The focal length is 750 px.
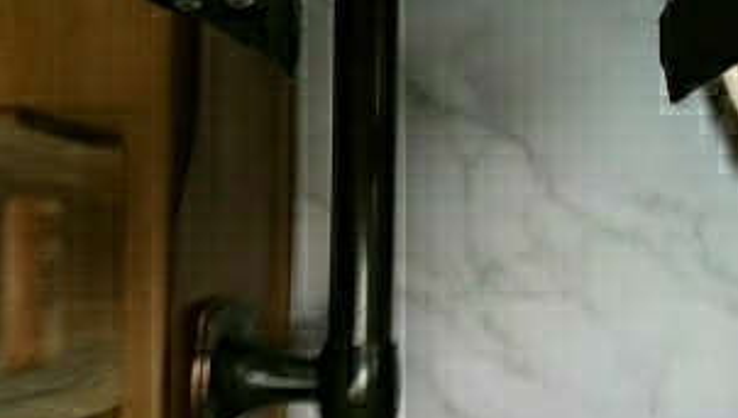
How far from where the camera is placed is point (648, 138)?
0.306 m

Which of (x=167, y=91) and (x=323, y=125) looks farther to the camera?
(x=323, y=125)

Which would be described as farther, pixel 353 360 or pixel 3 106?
pixel 353 360

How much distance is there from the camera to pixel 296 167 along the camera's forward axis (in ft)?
1.096

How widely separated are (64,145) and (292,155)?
0.518 ft

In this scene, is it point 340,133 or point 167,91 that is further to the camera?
point 340,133

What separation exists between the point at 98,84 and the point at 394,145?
0.093m

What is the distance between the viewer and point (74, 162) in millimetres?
184

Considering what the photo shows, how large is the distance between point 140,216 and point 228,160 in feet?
0.187

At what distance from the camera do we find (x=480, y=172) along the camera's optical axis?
31.8 cm

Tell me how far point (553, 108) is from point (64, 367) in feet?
0.709

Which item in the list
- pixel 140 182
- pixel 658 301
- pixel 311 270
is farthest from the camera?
pixel 311 270

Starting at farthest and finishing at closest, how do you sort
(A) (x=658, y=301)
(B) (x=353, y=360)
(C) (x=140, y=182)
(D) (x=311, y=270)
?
(D) (x=311, y=270)
(A) (x=658, y=301)
(B) (x=353, y=360)
(C) (x=140, y=182)

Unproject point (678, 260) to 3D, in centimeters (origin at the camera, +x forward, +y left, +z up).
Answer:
(30.2, -12.0, -2.0)

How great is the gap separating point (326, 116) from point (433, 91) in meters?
0.048

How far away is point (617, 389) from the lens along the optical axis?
0.303 m

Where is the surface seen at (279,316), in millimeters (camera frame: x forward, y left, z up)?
(318, 38, -46)

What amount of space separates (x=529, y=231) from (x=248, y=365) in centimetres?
13.5

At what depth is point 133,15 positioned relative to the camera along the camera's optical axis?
0.688 ft

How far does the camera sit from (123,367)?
0.672 ft

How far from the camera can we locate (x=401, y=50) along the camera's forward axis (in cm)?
32.6

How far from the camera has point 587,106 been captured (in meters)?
0.311

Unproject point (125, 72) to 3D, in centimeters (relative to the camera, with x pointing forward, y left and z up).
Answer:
(20.9, 6.8, 3.8)
